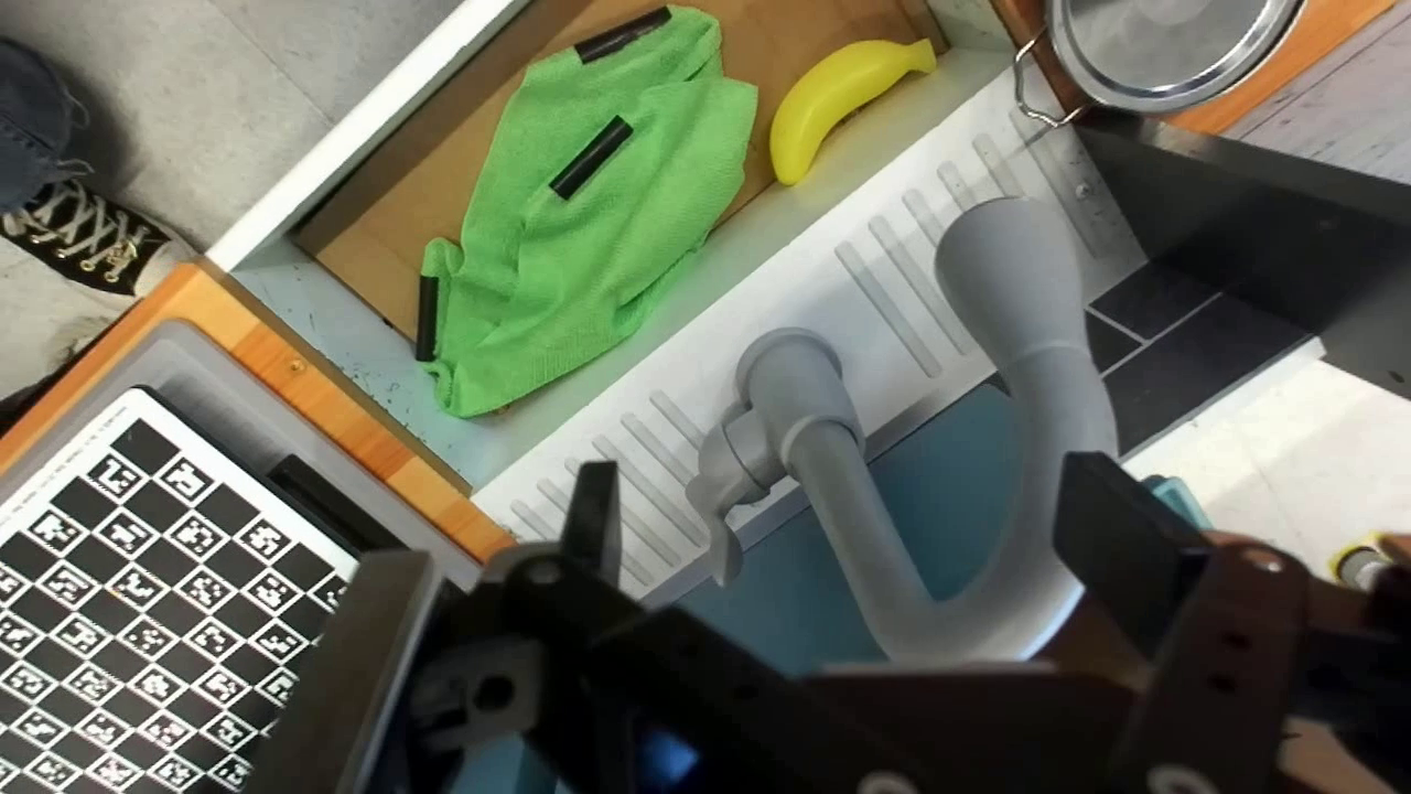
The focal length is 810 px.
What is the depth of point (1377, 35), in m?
0.30
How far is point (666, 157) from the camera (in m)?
0.39
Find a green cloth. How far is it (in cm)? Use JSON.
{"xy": [556, 274], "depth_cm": 42.5}
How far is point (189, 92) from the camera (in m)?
0.83
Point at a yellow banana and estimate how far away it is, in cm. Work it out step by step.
Location: (850, 78)
Edge pixels: (770, 152), (901, 45)
Span in pixels = √((901 - 770)² + (152 - 45)²) = 169 px
Real span ≈ 8.3 cm
Distance = focal length · real span / span in pixels = 810 · 8.3 / 169 = 39.8 cm
